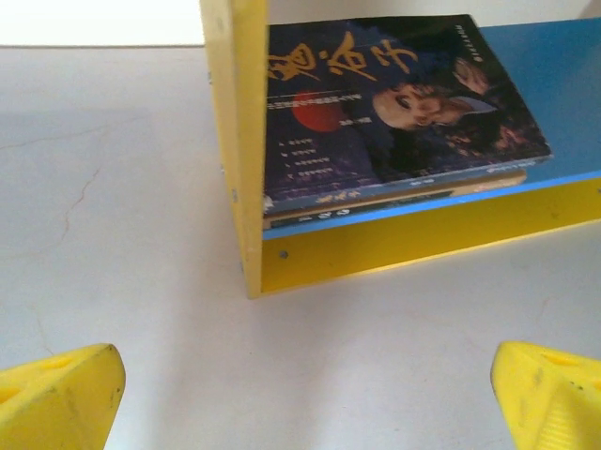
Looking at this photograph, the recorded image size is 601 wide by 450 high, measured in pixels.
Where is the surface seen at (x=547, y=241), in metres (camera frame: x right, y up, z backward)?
(0.296, -0.020, -0.440)

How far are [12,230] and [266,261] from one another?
268 millimetres

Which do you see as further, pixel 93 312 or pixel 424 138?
pixel 93 312

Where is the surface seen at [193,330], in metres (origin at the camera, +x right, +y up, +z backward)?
(-0.103, -0.102, -0.353)

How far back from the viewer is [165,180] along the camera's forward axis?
430 mm

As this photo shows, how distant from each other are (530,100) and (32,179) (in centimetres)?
53.0

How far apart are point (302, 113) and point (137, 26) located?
406mm

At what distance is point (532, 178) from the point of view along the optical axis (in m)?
0.30

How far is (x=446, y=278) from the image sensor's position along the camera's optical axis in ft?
1.32

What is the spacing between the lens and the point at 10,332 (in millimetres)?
336

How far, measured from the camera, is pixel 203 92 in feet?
1.65

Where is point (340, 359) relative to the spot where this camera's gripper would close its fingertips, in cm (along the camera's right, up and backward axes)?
(3.6, -9.5, -26.0)

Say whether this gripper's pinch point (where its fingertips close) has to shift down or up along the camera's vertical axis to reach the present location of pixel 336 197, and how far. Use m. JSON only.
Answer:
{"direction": "up", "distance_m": 0.052}

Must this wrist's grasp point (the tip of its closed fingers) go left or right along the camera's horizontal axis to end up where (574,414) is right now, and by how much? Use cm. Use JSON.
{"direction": "right", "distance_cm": 4.8}

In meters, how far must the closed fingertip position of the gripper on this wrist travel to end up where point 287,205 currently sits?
0.14

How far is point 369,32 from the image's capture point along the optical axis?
28.6 centimetres

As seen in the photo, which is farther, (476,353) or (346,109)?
(476,353)

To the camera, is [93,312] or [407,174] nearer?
[407,174]

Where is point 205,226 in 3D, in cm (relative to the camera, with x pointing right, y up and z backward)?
(-10.5, -0.2, -40.7)

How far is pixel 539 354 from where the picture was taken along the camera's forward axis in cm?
8.0

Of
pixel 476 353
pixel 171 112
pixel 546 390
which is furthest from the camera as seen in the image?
pixel 171 112

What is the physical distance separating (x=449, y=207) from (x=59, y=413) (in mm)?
432

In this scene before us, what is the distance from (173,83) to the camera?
1.660ft

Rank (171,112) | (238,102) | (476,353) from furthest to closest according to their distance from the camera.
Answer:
(171,112)
(476,353)
(238,102)

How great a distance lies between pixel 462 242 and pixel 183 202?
0.32 metres

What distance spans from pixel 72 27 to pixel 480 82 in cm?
52.8

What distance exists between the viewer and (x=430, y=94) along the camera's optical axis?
269 mm
